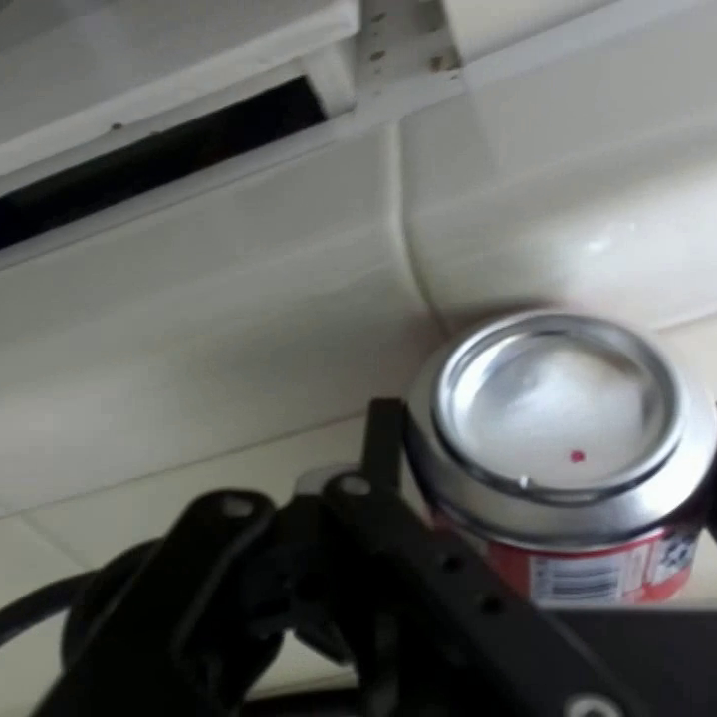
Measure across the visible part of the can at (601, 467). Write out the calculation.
Real size ≈ 5.9 cm
Endpoints: (406, 430), (707, 488)
Size in pixels = √((707 − 406)² + (488 − 430)²) = 307 px
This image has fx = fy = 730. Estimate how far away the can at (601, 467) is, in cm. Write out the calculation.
Depth = focal length × real size / size in pixels = 730 × 5.9 / 307 = 14.0 cm
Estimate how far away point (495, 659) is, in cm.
7.6
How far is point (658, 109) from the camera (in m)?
0.16
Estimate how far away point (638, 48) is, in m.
0.19
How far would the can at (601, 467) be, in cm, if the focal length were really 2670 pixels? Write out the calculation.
Depth = focal length × real size / size in pixels = 2670 × 5.9 / 307 = 51.3 cm
